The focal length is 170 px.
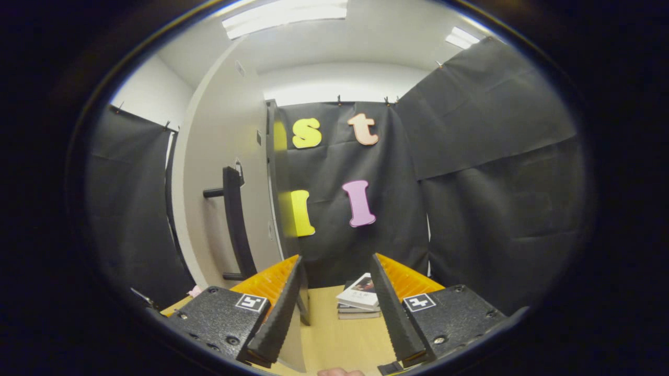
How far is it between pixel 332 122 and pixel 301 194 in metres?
0.675

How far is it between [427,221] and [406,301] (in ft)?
3.783

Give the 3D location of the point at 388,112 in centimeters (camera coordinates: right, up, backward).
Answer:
(43.1, 75.0, -121.3)

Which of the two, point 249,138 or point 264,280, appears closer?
point 264,280

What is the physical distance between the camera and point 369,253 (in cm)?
102.6

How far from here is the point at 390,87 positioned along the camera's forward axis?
51.13 inches

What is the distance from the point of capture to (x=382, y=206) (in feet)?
3.564

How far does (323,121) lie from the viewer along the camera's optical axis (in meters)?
1.216

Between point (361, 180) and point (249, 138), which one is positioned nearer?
point (249, 138)

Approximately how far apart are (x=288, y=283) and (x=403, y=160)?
119.2 cm

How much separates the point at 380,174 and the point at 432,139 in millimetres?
451

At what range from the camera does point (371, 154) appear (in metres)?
1.148

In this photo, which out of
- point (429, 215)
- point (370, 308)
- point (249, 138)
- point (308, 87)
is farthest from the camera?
point (308, 87)

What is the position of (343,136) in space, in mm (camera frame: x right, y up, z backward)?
(56, 466, -1185)

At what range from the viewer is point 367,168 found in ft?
3.683

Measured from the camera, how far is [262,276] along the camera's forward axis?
10.0cm

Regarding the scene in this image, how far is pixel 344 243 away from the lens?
103.5 cm

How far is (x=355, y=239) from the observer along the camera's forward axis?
40.98 inches

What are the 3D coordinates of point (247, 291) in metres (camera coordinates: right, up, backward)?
(-0.055, -0.070, -0.077)

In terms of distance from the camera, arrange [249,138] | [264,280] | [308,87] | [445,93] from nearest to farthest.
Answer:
1. [264,280]
2. [249,138]
3. [445,93]
4. [308,87]

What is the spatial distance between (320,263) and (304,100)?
147.6 centimetres

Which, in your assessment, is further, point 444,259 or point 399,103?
point 399,103

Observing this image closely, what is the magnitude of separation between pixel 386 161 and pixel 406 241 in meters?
0.640
